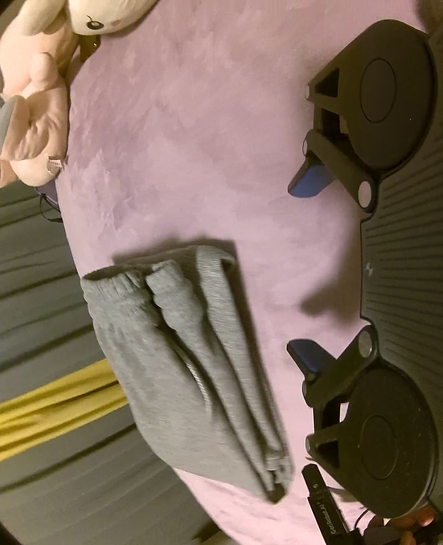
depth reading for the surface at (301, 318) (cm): 20.5
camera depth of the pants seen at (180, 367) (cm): 21.5
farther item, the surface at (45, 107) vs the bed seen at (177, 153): surface at (45, 107)
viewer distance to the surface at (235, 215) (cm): 21.9
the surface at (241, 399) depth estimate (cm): 22.1
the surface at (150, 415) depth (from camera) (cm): 31.9
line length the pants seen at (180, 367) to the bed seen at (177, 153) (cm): 21.1
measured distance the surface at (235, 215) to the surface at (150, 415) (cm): 31.4
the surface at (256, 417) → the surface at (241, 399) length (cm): 3.5
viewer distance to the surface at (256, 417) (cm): 23.1
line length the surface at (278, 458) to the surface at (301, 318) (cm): 18.6
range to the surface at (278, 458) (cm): 23.2
